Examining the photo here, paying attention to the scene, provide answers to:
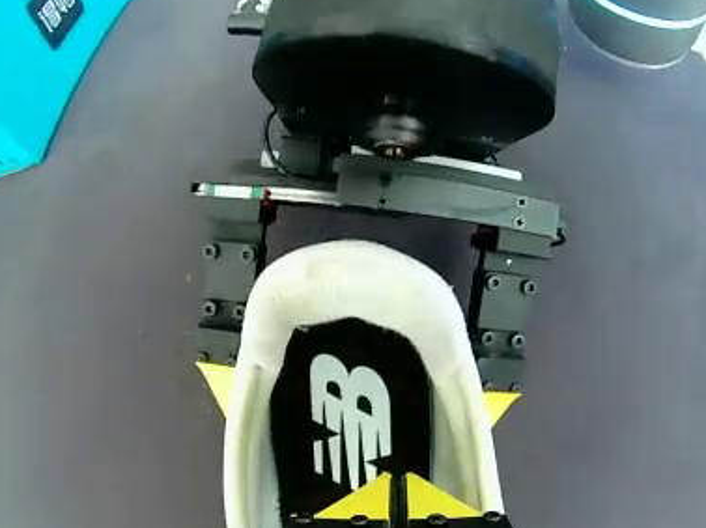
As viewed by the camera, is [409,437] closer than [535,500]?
Yes

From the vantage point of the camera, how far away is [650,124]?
0.240 meters

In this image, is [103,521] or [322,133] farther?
[103,521]

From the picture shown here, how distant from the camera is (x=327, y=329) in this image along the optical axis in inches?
5.52

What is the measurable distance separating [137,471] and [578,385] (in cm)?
23.6

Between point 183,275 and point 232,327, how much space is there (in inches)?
3.00

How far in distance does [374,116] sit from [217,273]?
3.27 inches

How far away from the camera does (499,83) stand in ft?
0.208

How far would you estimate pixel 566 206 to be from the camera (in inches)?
8.25

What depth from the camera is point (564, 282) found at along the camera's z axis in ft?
0.638

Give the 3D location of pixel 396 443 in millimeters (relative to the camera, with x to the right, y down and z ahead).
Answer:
(15, 65, 133)

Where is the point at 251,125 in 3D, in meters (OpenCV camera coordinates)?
(-0.062, -0.083, 0.222)

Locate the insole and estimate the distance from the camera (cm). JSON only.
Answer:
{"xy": [346, 357], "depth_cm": 13.9}

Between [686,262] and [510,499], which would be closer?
[510,499]

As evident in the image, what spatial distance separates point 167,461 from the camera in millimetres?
162

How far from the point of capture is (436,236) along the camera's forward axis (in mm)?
201

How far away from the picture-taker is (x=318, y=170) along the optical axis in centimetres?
13.6

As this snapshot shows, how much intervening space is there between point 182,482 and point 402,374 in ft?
0.408
